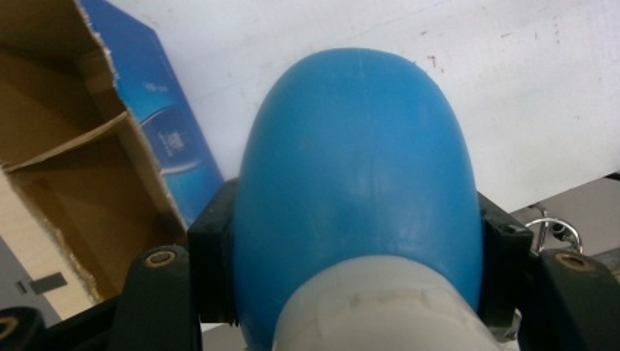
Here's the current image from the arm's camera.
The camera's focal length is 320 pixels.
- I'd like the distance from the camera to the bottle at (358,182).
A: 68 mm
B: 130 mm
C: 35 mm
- A
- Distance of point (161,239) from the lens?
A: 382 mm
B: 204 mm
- A
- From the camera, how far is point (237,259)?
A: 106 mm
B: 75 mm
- B
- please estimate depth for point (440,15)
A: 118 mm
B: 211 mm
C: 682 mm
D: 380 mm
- D
